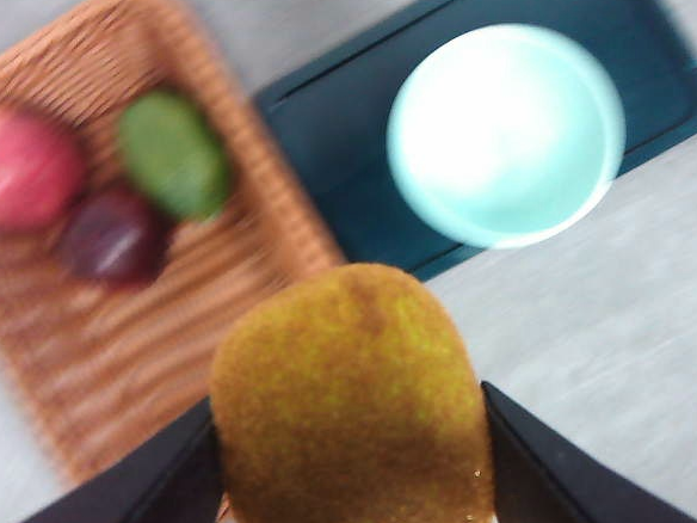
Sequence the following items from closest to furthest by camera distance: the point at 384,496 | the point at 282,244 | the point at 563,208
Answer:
the point at 384,496 < the point at 563,208 < the point at 282,244

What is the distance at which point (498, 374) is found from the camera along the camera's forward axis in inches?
13.83

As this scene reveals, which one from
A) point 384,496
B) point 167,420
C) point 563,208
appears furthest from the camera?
point 167,420

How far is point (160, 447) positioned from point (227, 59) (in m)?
0.329

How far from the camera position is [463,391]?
0.094 meters

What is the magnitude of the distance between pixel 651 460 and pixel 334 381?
0.335 metres

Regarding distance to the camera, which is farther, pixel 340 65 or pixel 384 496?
pixel 340 65

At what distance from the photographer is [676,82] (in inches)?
13.72

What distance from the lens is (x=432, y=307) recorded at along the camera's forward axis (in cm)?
10.3

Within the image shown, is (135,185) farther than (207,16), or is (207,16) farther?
(207,16)

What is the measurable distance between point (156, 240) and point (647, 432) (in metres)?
0.326

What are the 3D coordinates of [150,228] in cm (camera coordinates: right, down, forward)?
(-11.3, -1.9, 31.4)

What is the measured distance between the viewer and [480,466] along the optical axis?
9.5 centimetres

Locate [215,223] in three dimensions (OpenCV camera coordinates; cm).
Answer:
(-8.8, -2.5, 35.9)

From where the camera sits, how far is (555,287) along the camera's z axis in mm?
352

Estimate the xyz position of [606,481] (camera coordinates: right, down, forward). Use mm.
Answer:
(38, 33, 80)

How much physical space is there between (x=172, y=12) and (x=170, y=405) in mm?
241

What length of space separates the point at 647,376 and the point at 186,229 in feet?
1.024

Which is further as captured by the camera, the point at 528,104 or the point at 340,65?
the point at 340,65

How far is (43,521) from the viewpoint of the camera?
0.242 feet

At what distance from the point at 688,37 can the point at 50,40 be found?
38.8 centimetres

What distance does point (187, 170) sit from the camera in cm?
30.8

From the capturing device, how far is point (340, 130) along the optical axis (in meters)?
0.363
